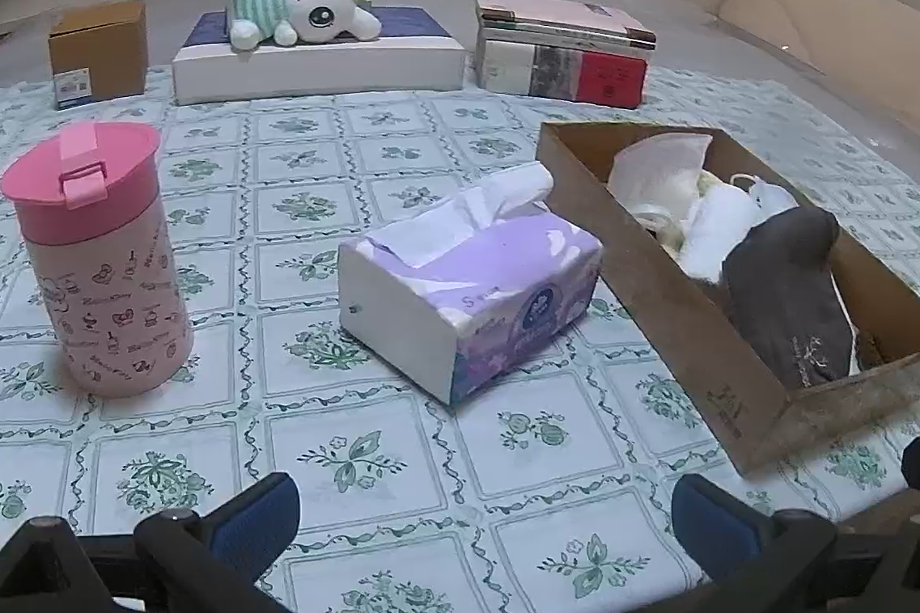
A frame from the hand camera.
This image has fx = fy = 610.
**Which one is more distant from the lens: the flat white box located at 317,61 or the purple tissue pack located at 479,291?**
the flat white box

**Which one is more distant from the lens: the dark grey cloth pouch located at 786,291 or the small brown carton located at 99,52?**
the small brown carton

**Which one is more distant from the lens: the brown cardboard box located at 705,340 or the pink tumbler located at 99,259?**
the brown cardboard box

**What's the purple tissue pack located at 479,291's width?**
~14.7 cm

